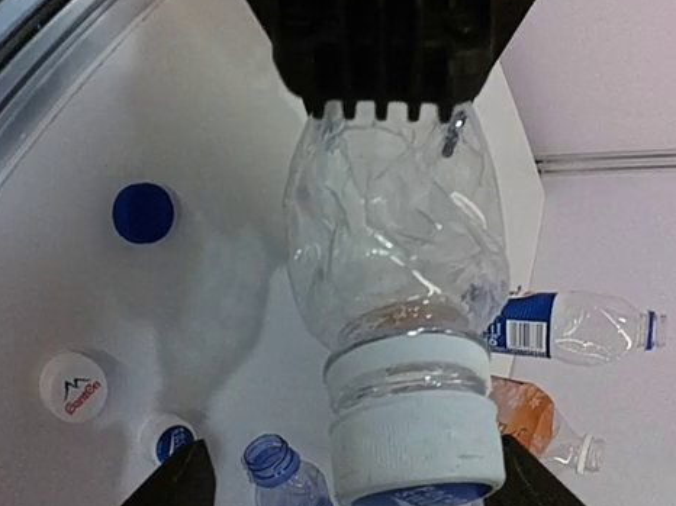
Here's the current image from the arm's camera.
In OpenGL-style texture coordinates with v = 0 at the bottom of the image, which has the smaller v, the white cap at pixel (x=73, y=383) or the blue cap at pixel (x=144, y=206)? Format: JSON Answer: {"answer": "the white cap"}
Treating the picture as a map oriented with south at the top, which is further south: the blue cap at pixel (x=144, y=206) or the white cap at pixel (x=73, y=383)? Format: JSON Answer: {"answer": "the blue cap"}
